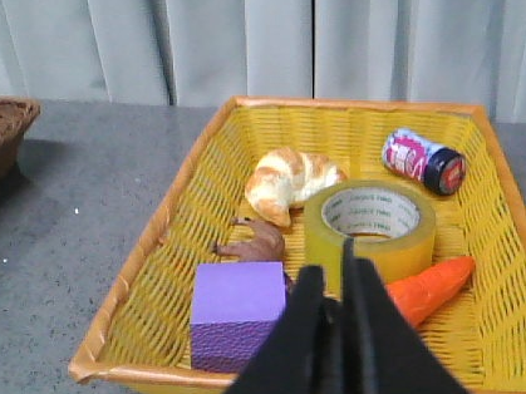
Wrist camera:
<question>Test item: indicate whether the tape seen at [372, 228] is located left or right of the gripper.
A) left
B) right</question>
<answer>B)</answer>
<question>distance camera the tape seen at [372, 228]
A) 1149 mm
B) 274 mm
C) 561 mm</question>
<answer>C)</answer>
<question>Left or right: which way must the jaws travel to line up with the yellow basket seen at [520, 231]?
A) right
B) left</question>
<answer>A)</answer>
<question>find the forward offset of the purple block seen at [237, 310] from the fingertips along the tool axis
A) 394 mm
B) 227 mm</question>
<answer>B)</answer>
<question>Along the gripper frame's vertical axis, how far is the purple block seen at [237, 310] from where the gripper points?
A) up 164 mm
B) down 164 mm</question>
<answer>B)</answer>
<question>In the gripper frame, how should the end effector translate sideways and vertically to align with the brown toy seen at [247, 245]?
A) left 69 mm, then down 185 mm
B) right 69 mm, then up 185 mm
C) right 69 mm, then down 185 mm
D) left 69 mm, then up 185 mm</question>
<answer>A)</answer>
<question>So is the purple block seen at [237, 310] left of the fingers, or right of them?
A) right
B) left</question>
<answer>B)</answer>
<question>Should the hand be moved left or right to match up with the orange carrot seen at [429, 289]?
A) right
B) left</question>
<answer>A)</answer>
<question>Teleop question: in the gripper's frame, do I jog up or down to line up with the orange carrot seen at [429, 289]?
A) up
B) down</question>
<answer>B)</answer>
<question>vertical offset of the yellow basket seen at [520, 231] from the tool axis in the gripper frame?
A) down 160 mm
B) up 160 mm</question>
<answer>A)</answer>
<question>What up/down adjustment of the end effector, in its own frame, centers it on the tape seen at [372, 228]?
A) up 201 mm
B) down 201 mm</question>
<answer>B)</answer>
